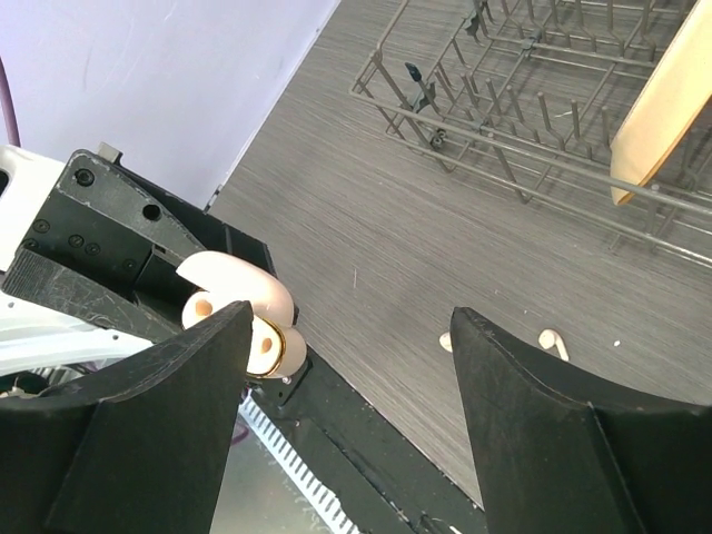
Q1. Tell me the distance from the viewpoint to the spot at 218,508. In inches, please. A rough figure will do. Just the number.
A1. 21

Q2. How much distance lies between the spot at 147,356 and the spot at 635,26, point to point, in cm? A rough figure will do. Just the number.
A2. 52

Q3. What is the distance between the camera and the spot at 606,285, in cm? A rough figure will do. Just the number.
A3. 39

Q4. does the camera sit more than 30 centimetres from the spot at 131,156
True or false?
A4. True.

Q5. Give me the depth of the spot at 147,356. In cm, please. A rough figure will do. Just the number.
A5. 9

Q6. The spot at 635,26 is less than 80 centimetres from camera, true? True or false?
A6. True.

